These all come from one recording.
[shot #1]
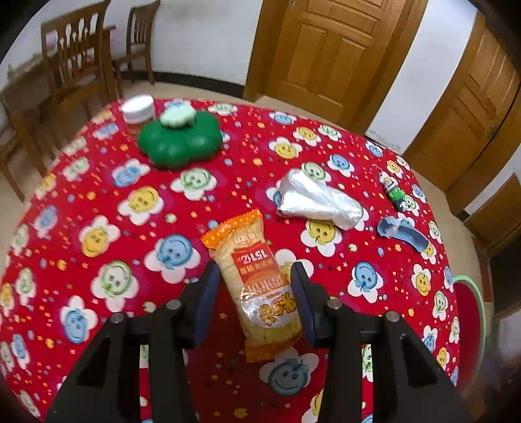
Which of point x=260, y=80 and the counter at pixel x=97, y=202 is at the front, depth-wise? the counter at pixel x=97, y=202
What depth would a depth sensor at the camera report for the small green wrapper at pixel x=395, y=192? 210 mm
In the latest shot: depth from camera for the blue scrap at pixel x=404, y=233 180 mm
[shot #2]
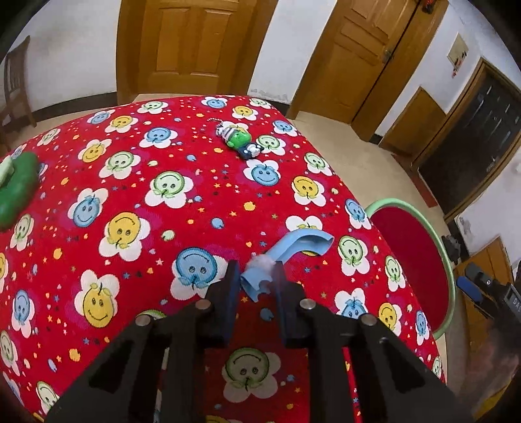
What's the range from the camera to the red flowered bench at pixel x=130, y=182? 140 mm
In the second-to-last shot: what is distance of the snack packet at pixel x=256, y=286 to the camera 113 mm
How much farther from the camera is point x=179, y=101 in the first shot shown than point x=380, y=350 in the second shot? 213 mm
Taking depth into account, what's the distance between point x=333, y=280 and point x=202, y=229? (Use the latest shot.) 104 mm
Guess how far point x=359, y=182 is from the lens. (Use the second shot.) 1265 mm
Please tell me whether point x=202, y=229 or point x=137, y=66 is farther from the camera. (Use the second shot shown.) point x=137, y=66
